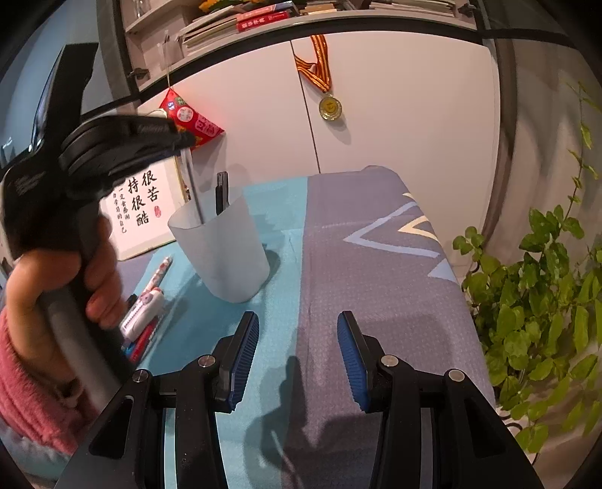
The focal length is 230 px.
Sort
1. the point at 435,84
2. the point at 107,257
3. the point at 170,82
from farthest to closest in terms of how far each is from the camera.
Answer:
the point at 170,82
the point at 435,84
the point at 107,257

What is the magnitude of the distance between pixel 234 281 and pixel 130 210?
29.0 cm

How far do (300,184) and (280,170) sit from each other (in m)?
0.239

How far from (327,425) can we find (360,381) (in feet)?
0.283

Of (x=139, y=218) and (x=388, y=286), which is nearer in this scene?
(x=388, y=286)

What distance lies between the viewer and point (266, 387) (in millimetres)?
155

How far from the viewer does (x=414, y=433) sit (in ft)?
0.141

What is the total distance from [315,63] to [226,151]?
0.341 m

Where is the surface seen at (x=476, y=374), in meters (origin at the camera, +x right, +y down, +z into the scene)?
(0.132, 0.087, 0.117)

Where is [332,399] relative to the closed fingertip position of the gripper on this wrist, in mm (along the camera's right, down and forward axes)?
(22, 64, 9)

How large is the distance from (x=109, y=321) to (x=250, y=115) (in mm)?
576

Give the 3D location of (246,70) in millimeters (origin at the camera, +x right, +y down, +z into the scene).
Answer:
(-130, -457, 423)

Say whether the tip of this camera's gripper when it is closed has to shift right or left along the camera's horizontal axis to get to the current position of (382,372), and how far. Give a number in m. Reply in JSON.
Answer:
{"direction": "right", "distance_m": 0.029}

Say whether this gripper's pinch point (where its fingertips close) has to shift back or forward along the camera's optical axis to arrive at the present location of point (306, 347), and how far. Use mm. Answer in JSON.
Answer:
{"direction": "forward", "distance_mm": 46}

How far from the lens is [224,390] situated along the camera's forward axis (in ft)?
0.217

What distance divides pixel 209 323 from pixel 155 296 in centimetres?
7.6

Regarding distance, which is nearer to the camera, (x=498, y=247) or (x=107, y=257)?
(x=107, y=257)

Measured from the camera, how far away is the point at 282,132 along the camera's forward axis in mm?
534

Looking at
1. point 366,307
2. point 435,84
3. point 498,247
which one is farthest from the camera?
point 498,247

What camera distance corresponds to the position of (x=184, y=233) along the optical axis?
0.562 feet

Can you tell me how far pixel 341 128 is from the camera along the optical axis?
1.653 ft

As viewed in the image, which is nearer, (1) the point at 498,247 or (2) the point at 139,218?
(2) the point at 139,218

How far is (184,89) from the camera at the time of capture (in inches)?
17.81

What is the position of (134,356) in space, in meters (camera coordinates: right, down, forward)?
(-0.175, 0.106, 0.183)

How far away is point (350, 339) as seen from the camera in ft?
0.302

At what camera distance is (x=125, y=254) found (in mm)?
346

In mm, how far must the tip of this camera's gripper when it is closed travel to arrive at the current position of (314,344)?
59
